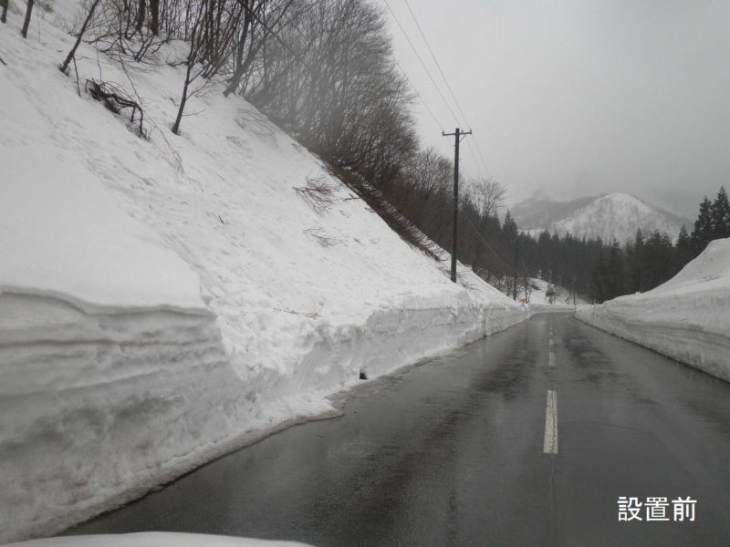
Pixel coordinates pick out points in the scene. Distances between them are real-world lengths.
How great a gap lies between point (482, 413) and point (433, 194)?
46236mm

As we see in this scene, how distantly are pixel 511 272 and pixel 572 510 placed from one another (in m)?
78.0

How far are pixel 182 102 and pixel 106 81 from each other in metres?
1.97

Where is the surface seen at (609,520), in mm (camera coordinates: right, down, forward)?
(1772, 1791, 3430)

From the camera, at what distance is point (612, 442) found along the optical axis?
5297mm

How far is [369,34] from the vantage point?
25.7m

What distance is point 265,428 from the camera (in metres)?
5.62

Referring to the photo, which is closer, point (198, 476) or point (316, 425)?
point (198, 476)

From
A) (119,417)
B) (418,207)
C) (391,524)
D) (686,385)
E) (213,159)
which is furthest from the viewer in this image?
(418,207)

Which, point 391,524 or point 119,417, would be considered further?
point 119,417

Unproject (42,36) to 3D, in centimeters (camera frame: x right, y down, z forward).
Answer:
(-770, -565, 1128)

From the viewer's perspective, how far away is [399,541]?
310 cm

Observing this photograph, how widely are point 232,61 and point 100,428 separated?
69.2 feet

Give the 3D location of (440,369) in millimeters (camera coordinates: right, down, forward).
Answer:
(1755, 2244, 11016)

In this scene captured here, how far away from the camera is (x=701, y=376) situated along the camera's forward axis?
10.6m

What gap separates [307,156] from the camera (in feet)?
74.3

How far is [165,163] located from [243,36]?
1002 cm

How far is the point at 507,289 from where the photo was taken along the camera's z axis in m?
76.4

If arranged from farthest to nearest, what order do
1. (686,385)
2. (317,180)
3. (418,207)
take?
(418,207) → (317,180) → (686,385)

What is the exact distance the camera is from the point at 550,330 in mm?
27562

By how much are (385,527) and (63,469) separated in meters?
2.35

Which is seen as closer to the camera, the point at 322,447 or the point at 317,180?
the point at 322,447

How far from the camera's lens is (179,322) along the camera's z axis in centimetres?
503
